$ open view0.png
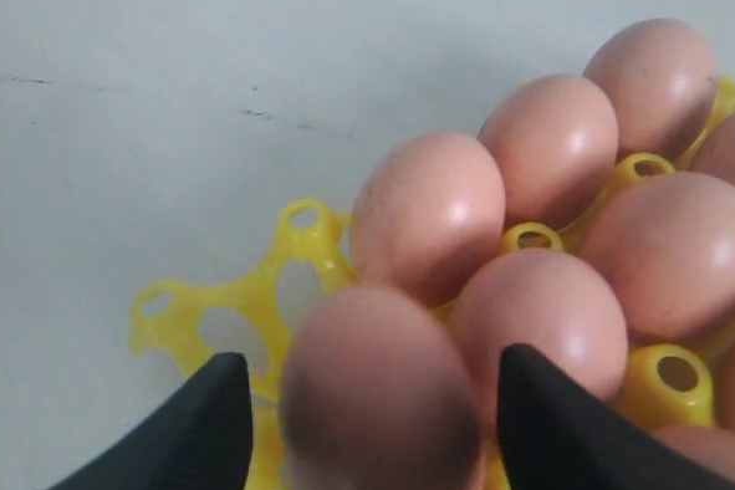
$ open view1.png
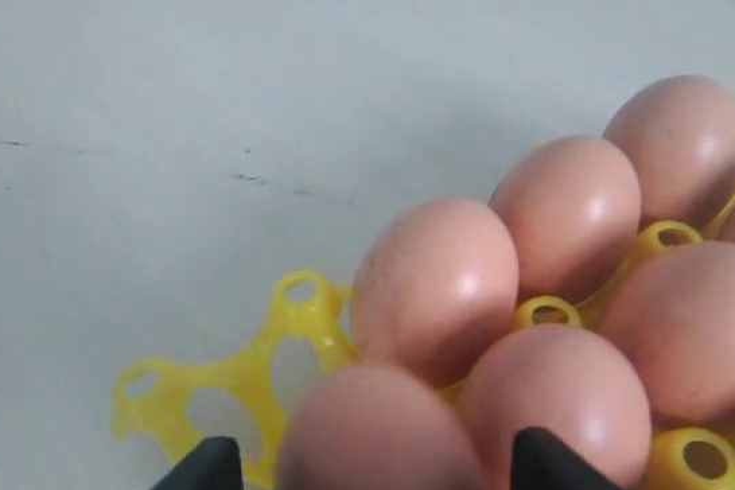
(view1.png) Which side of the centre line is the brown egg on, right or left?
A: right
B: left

A

